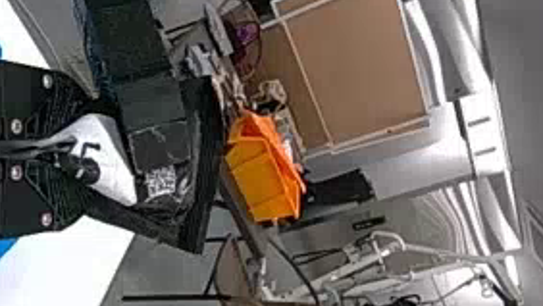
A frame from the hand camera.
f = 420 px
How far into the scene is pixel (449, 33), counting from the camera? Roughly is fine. 4.09 metres
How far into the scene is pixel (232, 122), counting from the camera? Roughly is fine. 1.46 metres
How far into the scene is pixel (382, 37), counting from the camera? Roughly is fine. 3.33 metres
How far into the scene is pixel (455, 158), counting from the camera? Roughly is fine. 4.91 metres
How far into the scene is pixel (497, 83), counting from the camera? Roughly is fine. 4.29 metres
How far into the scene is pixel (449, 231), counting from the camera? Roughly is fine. 5.09 metres
